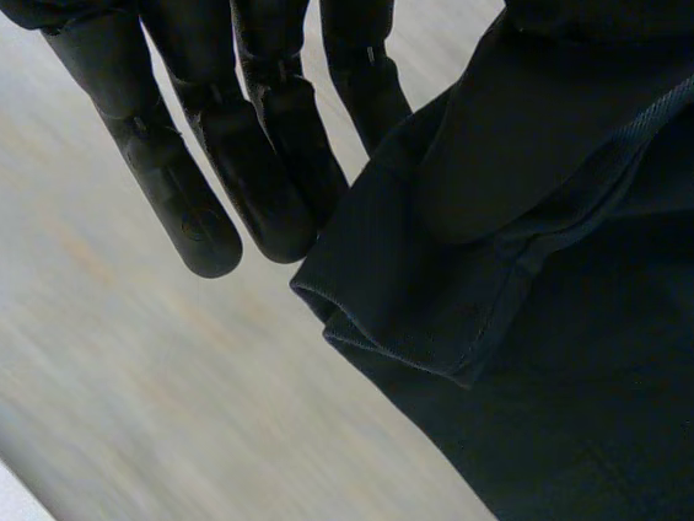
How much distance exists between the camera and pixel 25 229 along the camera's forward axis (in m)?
0.564

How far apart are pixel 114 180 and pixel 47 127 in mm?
108

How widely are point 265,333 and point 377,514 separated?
0.801 feet

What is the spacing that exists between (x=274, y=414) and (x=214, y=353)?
10.0cm

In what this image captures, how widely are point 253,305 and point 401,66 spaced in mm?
342

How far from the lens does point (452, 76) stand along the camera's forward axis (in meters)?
0.601

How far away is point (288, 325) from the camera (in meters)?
0.563

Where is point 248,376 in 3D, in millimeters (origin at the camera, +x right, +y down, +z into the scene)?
(-114, 135, 556)

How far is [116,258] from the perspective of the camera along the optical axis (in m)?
0.563

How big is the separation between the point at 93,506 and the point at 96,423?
94 millimetres

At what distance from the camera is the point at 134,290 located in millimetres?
560

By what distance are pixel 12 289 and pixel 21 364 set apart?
0.292 ft

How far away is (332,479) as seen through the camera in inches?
21.63

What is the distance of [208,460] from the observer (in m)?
0.546

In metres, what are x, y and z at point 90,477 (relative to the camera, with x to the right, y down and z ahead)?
(-0.295, 0.249, 0.541)

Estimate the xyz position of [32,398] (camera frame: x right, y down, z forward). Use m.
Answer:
(-0.366, 0.161, 0.547)

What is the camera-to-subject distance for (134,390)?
0.550 meters

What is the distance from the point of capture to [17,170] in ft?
1.874
